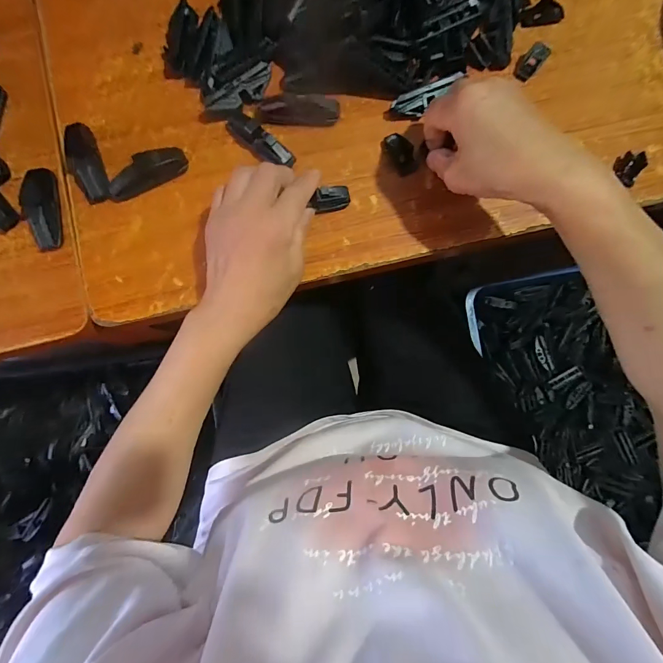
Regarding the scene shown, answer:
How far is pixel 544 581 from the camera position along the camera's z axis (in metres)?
0.187

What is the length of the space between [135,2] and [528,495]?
1.838 ft

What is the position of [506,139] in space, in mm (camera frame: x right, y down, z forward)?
(120, -133, 253)

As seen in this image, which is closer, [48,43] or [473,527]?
[473,527]

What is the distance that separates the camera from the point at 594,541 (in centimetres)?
22.2

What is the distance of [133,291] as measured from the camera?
0.330 meters

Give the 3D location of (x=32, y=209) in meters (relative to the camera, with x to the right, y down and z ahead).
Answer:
(-0.262, -0.107, 0.320)

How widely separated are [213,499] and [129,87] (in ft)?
1.414

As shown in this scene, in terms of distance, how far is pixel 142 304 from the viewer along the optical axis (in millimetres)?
327

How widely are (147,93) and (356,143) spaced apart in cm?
21.0

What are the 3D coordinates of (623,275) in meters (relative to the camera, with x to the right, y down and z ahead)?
(0.202, -0.039, 0.254)

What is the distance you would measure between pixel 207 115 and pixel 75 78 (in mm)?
138

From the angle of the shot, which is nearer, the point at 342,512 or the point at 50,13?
the point at 342,512

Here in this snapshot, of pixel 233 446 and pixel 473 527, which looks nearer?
pixel 473 527

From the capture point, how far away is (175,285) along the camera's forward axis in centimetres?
33.0

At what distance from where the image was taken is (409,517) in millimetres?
242

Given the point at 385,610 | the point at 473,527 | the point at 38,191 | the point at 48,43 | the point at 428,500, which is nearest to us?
the point at 385,610

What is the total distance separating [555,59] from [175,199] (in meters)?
0.403

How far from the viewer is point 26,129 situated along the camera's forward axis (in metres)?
0.348

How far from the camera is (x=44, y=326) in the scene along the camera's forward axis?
0.325m

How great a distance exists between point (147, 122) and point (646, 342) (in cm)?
46.2

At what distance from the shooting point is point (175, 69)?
0.358 metres

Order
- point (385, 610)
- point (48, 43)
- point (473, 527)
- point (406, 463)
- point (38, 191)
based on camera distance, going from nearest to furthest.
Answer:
point (385, 610)
point (473, 527)
point (406, 463)
point (38, 191)
point (48, 43)
